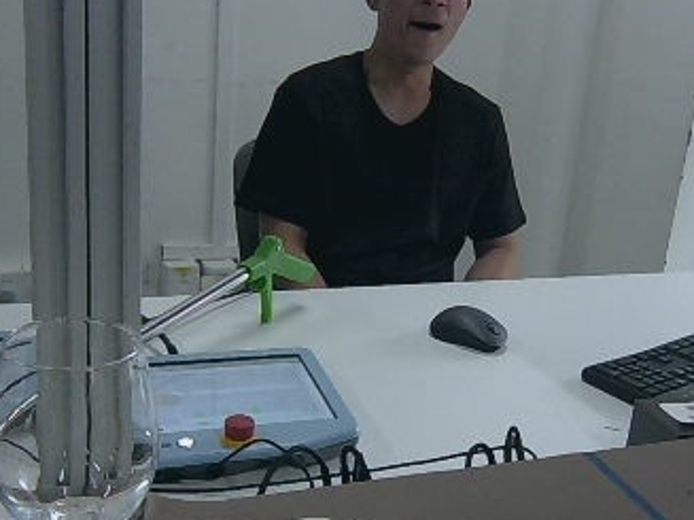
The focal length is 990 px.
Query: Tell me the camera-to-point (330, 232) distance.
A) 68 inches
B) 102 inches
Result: A) 68 inches
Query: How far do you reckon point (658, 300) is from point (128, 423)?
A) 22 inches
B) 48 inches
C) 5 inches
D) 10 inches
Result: B) 48 inches
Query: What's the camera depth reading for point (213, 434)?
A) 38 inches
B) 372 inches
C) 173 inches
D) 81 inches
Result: A) 38 inches
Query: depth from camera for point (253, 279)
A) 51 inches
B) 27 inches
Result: A) 51 inches
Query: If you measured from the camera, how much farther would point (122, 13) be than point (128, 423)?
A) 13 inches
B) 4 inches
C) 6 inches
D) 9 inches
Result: B) 4 inches
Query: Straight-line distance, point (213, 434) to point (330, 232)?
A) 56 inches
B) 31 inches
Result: B) 31 inches
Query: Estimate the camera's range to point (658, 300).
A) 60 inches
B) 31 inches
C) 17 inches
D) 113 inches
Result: A) 60 inches
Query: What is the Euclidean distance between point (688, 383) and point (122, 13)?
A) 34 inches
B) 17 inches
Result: A) 34 inches
